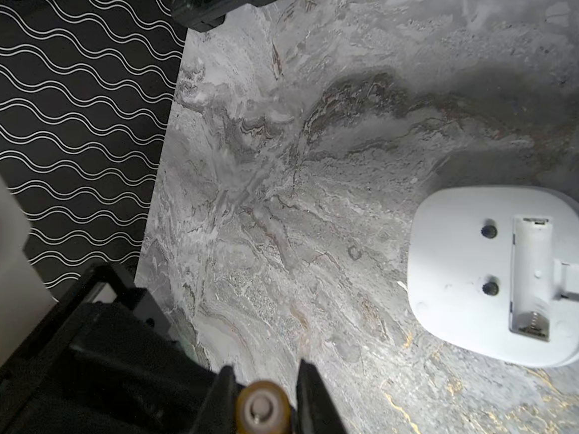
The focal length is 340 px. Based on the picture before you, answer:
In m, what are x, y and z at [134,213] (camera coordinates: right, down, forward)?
(-0.330, -0.009, 0.698)

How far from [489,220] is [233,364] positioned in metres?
0.330

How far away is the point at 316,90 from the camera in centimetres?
35.6

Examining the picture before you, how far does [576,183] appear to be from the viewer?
0.204 m

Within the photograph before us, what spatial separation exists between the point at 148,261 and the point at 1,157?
0.288 metres

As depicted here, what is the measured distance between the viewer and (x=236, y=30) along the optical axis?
47.9cm

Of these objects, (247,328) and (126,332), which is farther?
(247,328)

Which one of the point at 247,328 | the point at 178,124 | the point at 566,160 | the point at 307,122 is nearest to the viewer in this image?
the point at 566,160

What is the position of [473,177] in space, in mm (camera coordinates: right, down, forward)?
(129, -27, 242)

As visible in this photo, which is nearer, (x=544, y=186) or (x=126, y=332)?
(x=126, y=332)

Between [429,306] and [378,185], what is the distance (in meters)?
0.108

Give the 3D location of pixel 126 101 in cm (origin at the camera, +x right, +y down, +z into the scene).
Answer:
(-31.9, -21.0, 62.7)

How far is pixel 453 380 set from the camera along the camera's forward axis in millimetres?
243

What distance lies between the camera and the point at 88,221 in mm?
641

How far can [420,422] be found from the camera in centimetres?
25.6

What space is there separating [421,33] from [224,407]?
0.297m

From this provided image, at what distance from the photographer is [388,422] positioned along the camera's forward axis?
10.75 inches

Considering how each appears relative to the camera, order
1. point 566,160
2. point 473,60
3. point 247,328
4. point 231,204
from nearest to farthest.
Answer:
point 566,160 → point 473,60 → point 247,328 → point 231,204

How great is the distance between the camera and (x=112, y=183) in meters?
0.656

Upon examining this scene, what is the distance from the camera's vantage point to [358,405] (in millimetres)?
292

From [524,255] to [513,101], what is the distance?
0.101 m

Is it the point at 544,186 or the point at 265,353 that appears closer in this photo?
the point at 544,186

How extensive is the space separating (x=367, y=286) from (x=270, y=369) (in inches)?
5.94
